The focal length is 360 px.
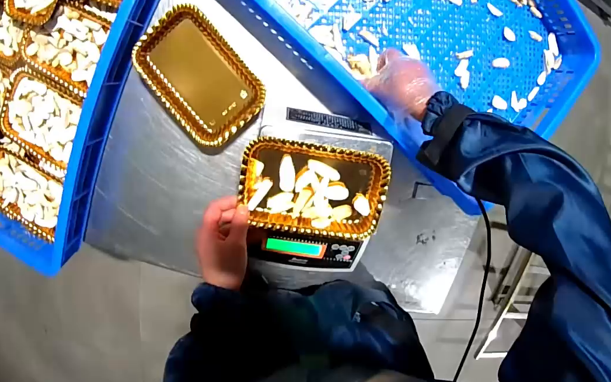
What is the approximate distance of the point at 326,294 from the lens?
54.3cm

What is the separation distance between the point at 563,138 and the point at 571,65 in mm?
1128

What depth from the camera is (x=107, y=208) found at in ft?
1.83

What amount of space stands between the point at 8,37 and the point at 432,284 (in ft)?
3.00

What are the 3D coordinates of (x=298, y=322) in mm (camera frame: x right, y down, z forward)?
(-10, 178, 464)

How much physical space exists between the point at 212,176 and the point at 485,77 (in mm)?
489

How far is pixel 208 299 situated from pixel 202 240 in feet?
0.24

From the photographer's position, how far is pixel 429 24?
0.51 m

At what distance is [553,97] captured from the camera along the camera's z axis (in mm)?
516

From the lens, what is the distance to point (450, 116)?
14.43 inches

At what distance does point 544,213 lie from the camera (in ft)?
0.88

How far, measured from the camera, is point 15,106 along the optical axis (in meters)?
0.44

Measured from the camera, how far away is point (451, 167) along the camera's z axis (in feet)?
1.18

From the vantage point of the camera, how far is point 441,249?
2.129ft

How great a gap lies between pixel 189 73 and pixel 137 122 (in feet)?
0.42

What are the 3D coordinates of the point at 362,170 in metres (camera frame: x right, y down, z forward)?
(0.077, -0.027, 0.486)

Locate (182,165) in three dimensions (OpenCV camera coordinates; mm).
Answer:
(-197, -38, 548)
